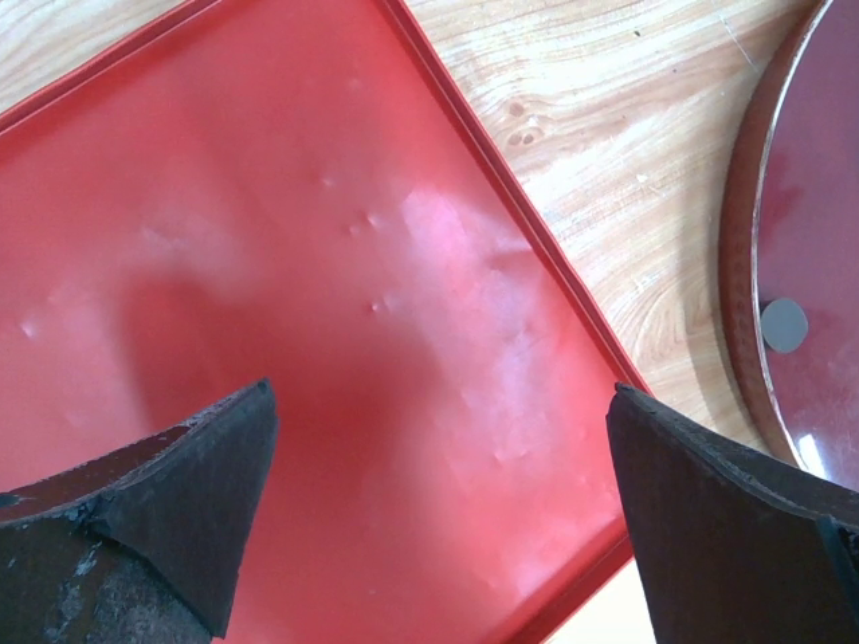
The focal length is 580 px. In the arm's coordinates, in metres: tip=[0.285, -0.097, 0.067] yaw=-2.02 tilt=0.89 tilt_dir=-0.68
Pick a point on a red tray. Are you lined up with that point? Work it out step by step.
Red tray: at (236, 215)
Going straight down, the gripper lands at: (397, 371)
Error right in the image ≈ -0.053 m
Error up in the image ≈ 0.051 m
Image right, in the arm's axes = (cos(yaw), sin(yaw)) = (cos(-2.02), sin(-2.02)) = (-0.434, -0.901)
Image up, in the arm's axes = (-sin(yaw), cos(yaw)) = (0.901, -0.434)
Move = error right × image right + error up × image up = -0.053 × (-0.434, -0.901) + 0.051 × (0.901, -0.434) = (0.069, 0.026) m
Target = tip + move = (0.285, -0.097) + (0.069, 0.026) = (0.354, -0.071) m
Distance to move = √(0.069² + 0.026²) = 0.074 m
Lined up (within 0.02 m)? 0.074 ≥ 0.02, so no
